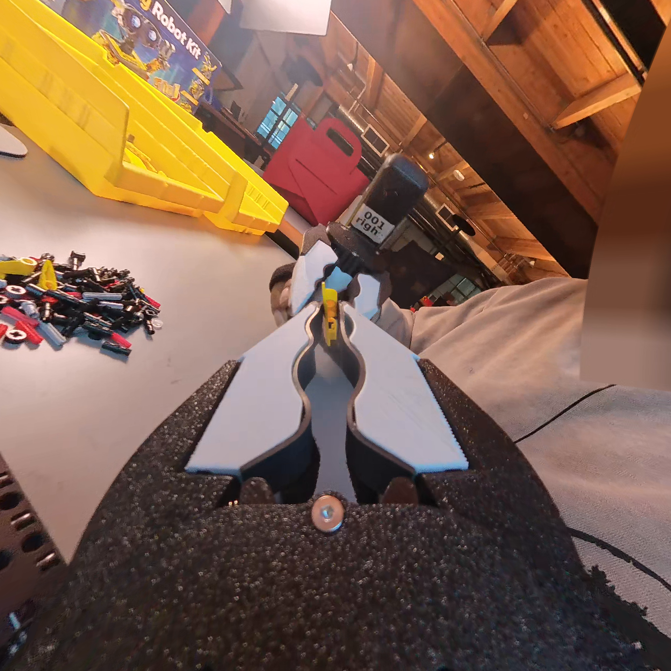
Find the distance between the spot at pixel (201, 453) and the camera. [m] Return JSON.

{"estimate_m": 0.066}

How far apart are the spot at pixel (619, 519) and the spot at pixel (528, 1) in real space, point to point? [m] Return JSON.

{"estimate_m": 4.426}

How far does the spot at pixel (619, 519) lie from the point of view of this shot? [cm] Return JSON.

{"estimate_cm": 16.7}

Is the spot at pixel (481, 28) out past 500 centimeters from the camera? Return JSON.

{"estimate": false}

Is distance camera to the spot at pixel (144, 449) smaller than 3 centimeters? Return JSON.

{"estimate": false}

